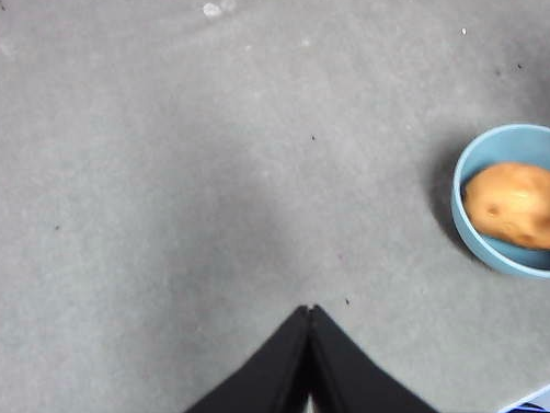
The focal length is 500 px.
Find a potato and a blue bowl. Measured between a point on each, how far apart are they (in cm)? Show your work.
Potato: at (525, 205), depth ≈ 36.1 cm
Blue bowl: at (545, 147), depth ≈ 39.1 cm
Difference in the image plane ≈ 5.4 cm
Depth difference = 39.1 − 36.1 = 3.0 cm
Straight-line distance = √(difference in the image plane² + depth difference²) = √(5.4² + 3.0²) = 6.2 cm
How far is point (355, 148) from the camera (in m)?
0.43
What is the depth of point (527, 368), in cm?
36.6
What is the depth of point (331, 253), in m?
0.39
